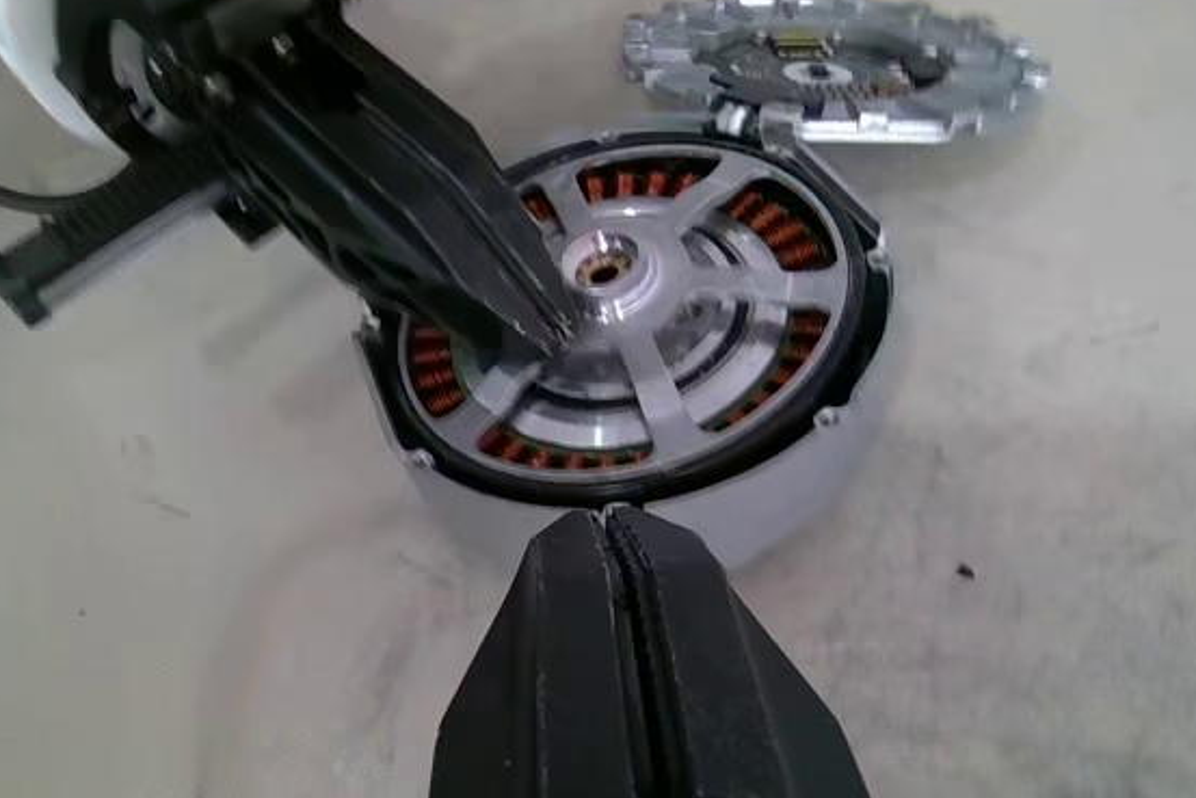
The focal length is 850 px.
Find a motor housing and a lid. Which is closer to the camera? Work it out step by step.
Motor housing: pixel (807, 489), depth ≈ 14.7 cm
Lid: pixel (840, 61), depth ≈ 21.0 cm
Compare the depths: 14.7 < 21.0
Answer: motor housing
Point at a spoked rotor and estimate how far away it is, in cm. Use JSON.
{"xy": [680, 321], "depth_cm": 15.3}
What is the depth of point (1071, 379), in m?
0.16
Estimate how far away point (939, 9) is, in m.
0.23
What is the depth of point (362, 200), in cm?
14.1
